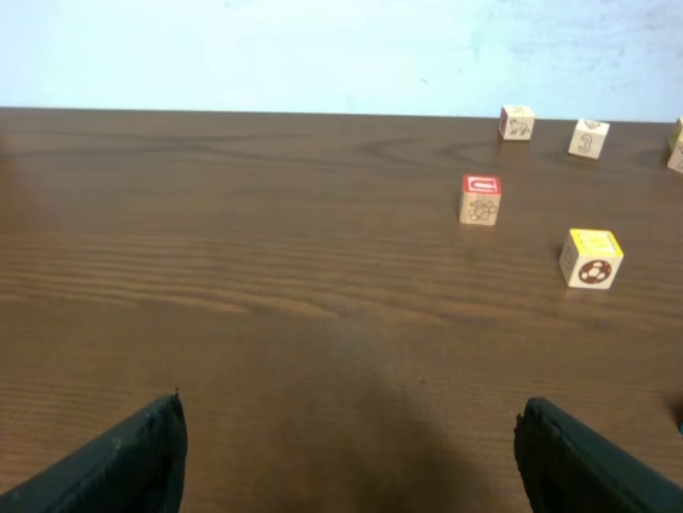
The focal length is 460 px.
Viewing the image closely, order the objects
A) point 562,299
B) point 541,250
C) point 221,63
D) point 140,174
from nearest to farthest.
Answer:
point 562,299 → point 541,250 → point 140,174 → point 221,63

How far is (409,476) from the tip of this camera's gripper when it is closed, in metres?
0.149

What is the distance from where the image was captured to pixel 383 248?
36.3 cm

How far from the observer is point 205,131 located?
545 mm

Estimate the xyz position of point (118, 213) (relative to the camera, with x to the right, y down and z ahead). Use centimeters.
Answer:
(-19.6, -3.8, 41.1)

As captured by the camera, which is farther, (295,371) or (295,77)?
(295,77)

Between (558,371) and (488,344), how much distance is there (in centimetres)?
4.2

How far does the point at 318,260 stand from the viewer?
35.4 centimetres

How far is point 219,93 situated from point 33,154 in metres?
0.218

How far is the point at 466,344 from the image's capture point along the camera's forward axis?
0.285 meters

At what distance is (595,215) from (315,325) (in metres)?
0.267

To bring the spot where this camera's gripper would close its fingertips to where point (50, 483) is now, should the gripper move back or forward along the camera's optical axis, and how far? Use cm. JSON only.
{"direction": "back", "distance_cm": 3.5}

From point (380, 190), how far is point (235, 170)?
150mm

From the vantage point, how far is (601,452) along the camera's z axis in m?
0.068

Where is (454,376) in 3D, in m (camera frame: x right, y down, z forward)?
(0.066, 0.070, 0.266)

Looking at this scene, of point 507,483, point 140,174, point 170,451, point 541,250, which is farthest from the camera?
point 140,174

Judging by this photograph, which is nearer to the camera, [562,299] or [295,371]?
[295,371]

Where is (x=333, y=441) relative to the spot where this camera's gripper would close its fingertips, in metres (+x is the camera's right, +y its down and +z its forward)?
(-0.005, 0.061, 0.142)

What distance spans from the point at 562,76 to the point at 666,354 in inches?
14.65

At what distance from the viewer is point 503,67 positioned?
20.75 inches

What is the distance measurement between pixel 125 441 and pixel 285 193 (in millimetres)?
368

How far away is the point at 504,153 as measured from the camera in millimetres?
488

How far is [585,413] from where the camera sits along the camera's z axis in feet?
0.803

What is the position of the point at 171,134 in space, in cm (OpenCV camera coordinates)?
(-19.7, -14.1, 54.0)

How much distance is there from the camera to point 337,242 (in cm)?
36.9

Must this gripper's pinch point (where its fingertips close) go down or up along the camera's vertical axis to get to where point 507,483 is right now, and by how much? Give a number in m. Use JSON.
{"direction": "down", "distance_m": 0.074}
